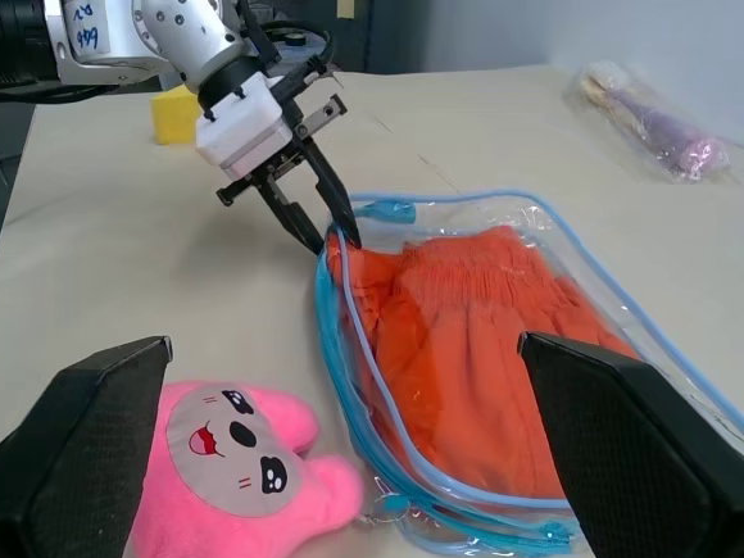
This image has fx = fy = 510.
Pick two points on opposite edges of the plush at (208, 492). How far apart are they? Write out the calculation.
True size: about 9.7 cm
Opposite edges: (135, 551), (312, 410)
Size in pixels = sqrt((312 - 135)^2 + (551 - 410)^2) = 226 px
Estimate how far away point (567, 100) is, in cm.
72.1
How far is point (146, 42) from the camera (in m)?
0.285
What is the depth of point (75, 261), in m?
0.378
